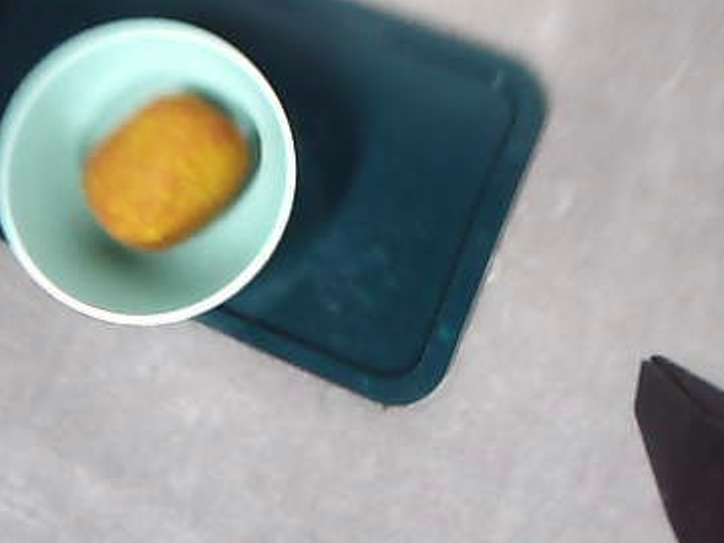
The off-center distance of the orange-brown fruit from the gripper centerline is six centimetres left.
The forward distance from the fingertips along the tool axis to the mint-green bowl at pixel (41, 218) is twenty-four centimetres.
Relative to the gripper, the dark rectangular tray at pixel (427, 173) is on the right.
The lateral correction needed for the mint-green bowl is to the left.
